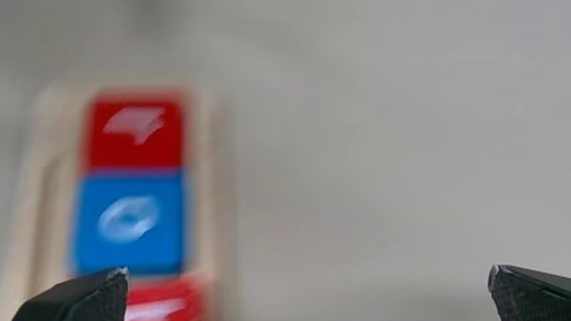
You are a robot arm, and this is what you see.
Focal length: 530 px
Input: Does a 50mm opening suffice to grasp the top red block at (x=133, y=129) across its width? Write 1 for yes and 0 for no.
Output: 1
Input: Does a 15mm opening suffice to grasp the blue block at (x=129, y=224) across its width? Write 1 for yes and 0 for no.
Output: 0
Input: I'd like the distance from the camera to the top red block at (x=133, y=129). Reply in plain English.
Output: 165mm from the camera.
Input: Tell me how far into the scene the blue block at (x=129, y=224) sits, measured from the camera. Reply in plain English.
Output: Depth: 149mm.
